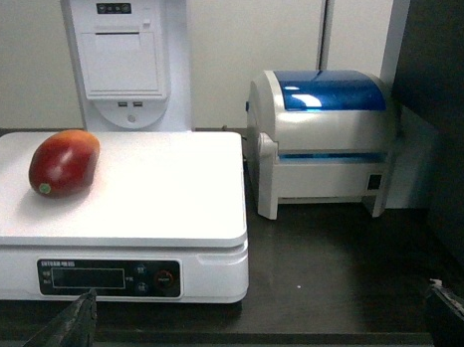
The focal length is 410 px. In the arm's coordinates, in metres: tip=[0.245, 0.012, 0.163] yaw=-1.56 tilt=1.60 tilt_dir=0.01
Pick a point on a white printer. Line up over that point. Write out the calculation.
White printer: at (323, 125)
Going straight down, the gripper lands: below the image
Offset right in the image ~ 0.108 m
Offset up in the image ~ 0.398 m
Image right, in the arm's axes = (cos(yaw), sin(yaw)) = (cos(-1.56), sin(-1.56)) = (0.011, -1.000)
Image up, in the arm's axes = (-sin(yaw), cos(yaw)) = (1.000, 0.011)
Move = offset right * image right + offset up * image up = 0.108 * (0.011, -1.000) + 0.398 * (1.000, 0.011) = (0.399, -0.104) m
Target = tip + move = (0.245, 0.012) + (0.399, -0.104) = (0.644, -0.092) m
Distance to move = sqrt(0.399**2 + (-0.104)**2) = 0.412 m
Lined up before the move (within 0.02 m)? 0.412 >= 0.02, so no
